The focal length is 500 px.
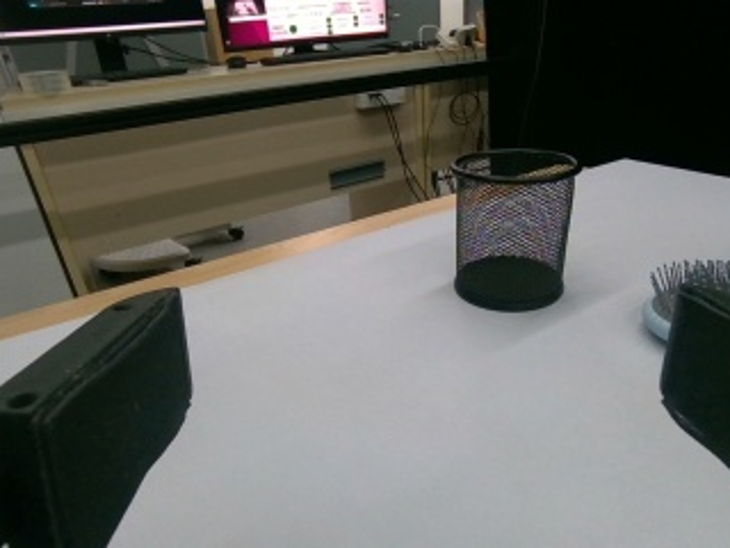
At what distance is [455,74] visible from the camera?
54.34 inches

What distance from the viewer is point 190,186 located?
56.48 inches

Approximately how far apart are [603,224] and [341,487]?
1.277ft

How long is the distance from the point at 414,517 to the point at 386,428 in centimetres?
5.6

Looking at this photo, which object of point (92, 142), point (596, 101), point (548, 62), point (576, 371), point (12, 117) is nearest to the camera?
point (576, 371)

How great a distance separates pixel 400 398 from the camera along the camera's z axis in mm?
282

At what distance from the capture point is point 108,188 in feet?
4.35

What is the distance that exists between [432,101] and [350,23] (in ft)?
1.40

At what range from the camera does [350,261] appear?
46.1 centimetres

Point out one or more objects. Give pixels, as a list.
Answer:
- black mesh cup [514, 229]

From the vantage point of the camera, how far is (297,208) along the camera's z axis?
257.9cm

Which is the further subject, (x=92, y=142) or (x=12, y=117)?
(x=92, y=142)

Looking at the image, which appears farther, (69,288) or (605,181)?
(69,288)

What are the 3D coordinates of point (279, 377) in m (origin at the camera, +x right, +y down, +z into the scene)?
(-0.053, 0.065, 0.310)

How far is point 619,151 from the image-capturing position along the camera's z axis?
152.8 centimetres

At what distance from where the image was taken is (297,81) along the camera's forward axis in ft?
4.74

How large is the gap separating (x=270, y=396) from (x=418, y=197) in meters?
1.62

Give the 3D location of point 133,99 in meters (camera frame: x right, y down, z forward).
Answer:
(-0.577, -0.435, 1.237)
